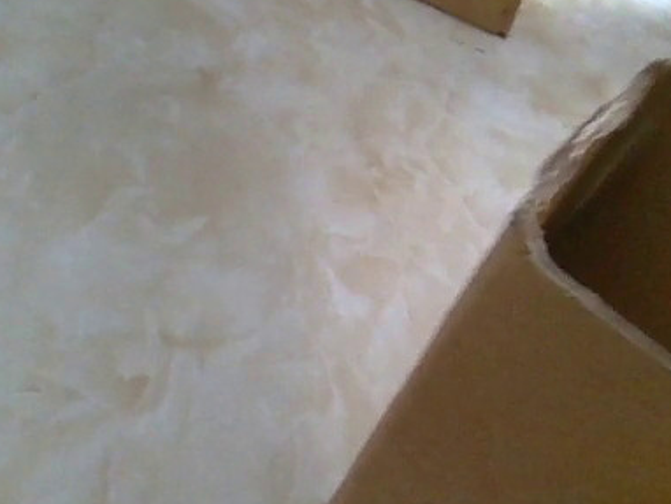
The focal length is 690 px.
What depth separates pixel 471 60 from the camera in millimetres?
372

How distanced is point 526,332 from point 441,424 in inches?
0.91

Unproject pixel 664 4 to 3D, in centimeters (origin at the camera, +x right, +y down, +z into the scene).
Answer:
(21.6, -16.1, 47.1)

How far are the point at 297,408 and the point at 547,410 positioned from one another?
0.147 meters

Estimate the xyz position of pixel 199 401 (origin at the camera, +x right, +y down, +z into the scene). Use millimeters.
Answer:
(-43, 47, 214)

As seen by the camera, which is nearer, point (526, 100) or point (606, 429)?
point (606, 429)

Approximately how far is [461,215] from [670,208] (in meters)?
0.193

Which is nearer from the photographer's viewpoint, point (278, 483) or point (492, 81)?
point (278, 483)

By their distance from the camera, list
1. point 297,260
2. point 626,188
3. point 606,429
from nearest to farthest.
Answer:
1. point 606,429
2. point 626,188
3. point 297,260

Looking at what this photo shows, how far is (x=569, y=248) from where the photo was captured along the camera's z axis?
0.121 m

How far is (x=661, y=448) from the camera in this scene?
0.077 meters

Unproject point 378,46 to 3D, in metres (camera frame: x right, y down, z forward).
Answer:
(0.021, -0.102, 0.357)

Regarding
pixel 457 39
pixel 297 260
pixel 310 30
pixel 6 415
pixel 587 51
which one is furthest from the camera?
pixel 587 51

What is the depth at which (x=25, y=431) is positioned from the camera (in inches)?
7.64

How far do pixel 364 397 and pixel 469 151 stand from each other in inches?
5.65

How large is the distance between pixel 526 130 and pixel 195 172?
6.57 inches

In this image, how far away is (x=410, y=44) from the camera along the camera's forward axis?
365 millimetres

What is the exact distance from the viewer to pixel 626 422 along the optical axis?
78 millimetres

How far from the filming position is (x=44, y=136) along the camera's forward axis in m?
0.264

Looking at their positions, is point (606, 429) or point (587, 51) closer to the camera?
point (606, 429)

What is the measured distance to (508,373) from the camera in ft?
0.273

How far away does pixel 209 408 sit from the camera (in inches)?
8.41

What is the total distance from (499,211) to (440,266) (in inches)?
1.86
